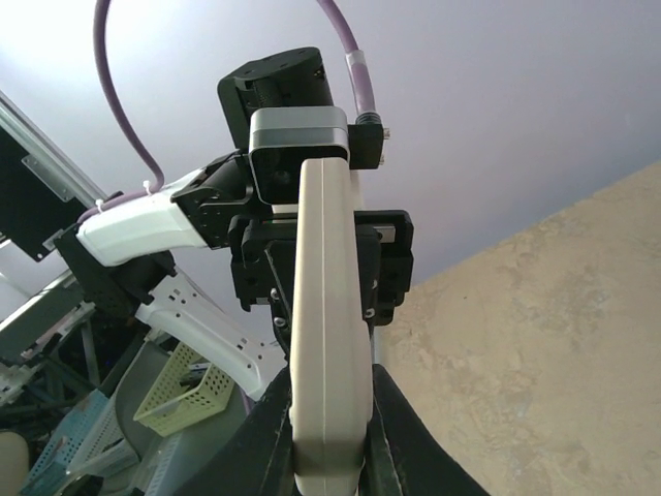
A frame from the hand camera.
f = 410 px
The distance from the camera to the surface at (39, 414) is 281.8 cm.
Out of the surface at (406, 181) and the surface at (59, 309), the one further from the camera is the surface at (59, 309).
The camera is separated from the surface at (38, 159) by 74.3 cm.
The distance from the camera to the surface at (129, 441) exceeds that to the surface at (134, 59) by 32.9 cm.
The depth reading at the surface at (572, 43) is 59.0 cm.
